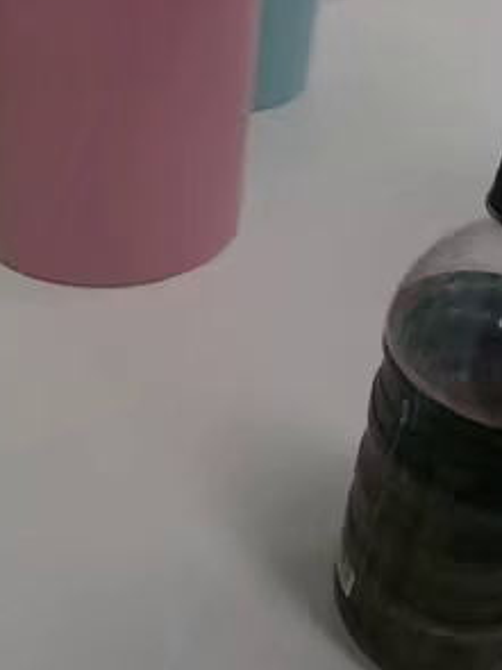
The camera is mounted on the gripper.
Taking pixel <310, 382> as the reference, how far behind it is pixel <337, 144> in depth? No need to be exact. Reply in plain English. Estimated 7 in.
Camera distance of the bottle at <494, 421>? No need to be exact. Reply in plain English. About 9 in from the camera.
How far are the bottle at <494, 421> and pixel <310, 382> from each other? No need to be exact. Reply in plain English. Looks like 8 in.
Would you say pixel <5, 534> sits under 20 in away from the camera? yes
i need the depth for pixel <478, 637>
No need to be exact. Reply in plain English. Roughly 11 in from the viewpoint.
